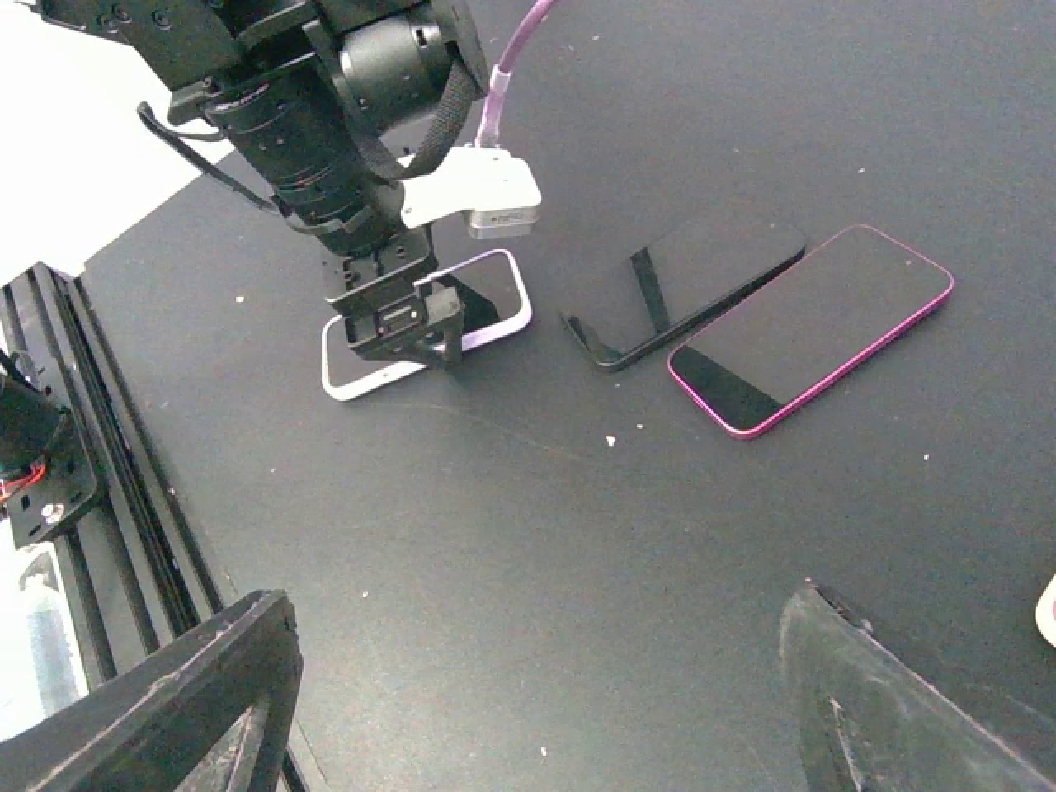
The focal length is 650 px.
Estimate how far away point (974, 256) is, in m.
0.352
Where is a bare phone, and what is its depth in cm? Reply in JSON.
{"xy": [855, 292], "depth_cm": 35.4}
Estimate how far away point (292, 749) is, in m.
0.325
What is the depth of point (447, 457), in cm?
39.3
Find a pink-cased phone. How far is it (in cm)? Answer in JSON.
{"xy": [782, 408], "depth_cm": 33.3}
